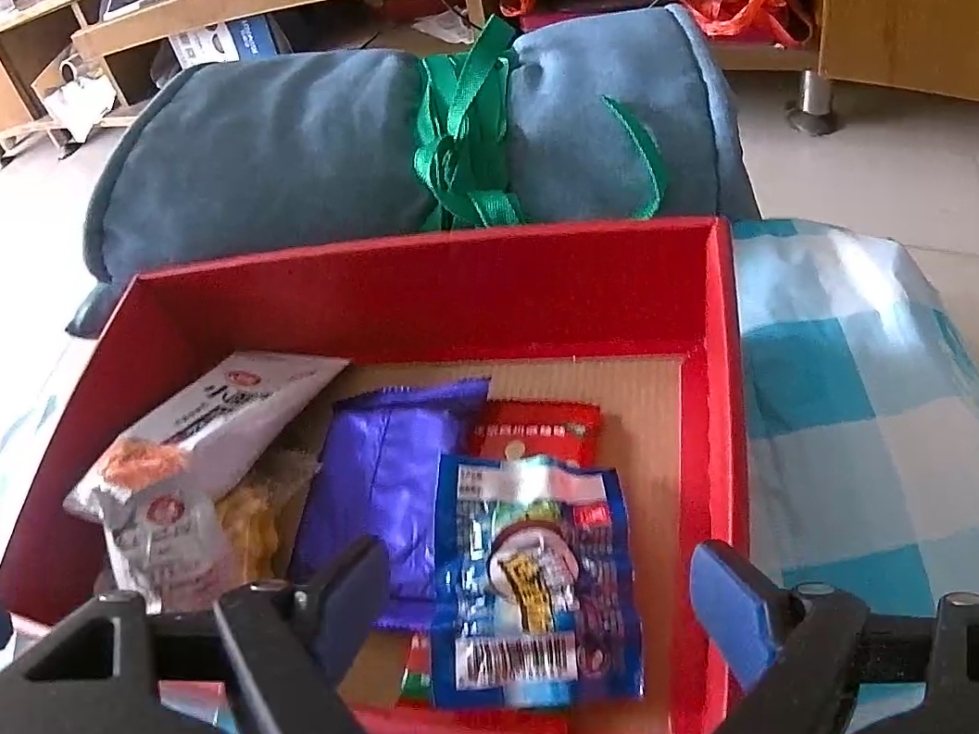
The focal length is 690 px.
(1) Tell me how wide the blue packet at 533,586 is. [millimetres]
Solution: 66 millimeters
(2) Which is further off, the red box at 611,289 or the blue packet at 533,586?
Solution: the red box
